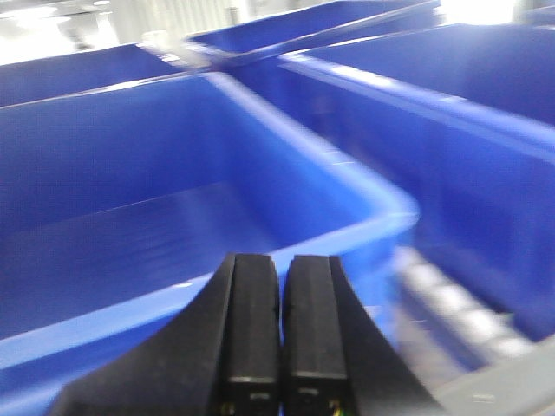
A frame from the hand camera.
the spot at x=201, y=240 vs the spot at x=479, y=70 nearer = The spot at x=201, y=240.
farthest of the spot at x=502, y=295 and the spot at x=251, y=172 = The spot at x=251, y=172.
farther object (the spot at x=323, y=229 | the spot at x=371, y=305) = The spot at x=323, y=229.
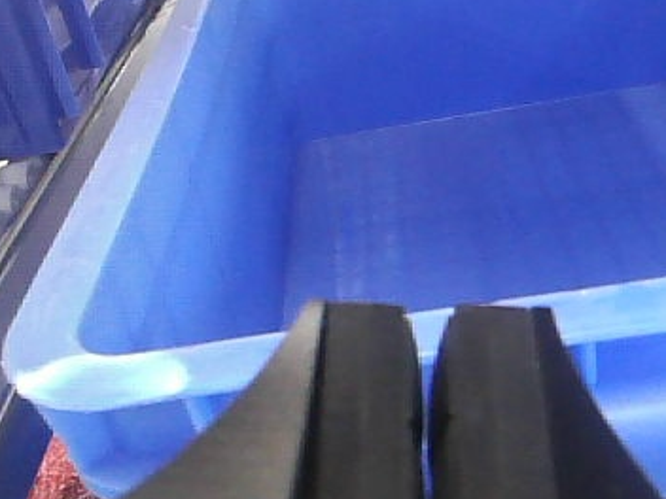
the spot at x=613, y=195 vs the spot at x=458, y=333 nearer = The spot at x=458, y=333.
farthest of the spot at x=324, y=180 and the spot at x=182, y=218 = The spot at x=324, y=180.
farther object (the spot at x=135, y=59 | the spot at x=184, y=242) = The spot at x=135, y=59.
